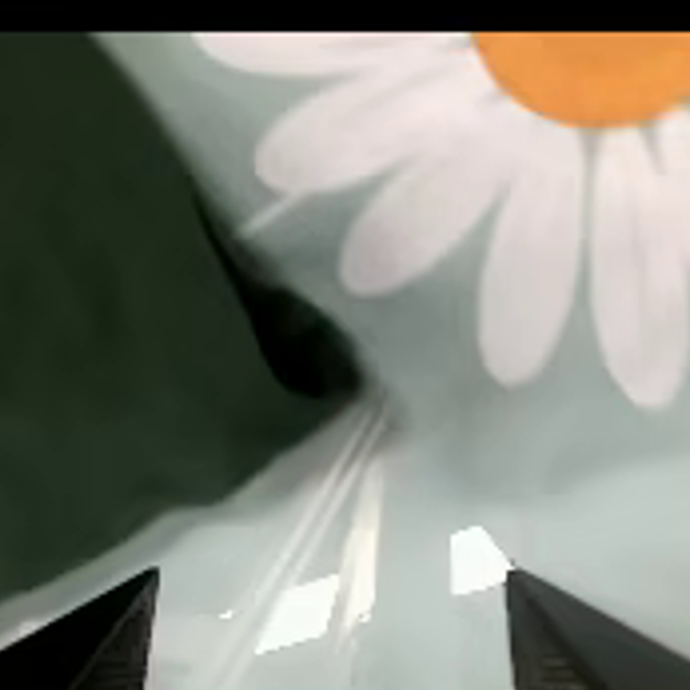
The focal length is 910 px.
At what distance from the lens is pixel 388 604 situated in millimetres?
213

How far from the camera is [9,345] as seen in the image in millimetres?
199

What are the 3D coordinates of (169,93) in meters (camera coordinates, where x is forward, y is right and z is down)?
(0.164, -0.031, -0.044)

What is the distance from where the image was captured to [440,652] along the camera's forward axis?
216 millimetres

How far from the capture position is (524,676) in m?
0.180

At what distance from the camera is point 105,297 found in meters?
0.188

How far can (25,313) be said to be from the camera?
19.6 centimetres

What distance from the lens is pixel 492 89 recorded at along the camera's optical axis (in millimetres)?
145

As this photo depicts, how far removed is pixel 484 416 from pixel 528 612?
0.128ft

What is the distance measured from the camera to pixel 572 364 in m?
0.164

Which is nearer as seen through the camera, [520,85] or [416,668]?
[520,85]

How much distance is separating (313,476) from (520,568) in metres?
0.049

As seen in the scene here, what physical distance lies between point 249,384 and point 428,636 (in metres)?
0.079

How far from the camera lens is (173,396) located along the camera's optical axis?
0.190 meters

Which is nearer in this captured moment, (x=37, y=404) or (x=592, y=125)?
(x=592, y=125)

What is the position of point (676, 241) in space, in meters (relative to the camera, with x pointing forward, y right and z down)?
(0.147, 0.052, -0.016)

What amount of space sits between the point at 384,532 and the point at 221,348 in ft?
0.184

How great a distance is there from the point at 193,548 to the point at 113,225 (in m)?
0.087

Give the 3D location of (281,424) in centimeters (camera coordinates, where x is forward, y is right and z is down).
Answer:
(18.5, -1.3, 1.6)

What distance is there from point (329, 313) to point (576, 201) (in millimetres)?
51

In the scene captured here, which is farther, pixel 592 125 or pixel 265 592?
pixel 265 592
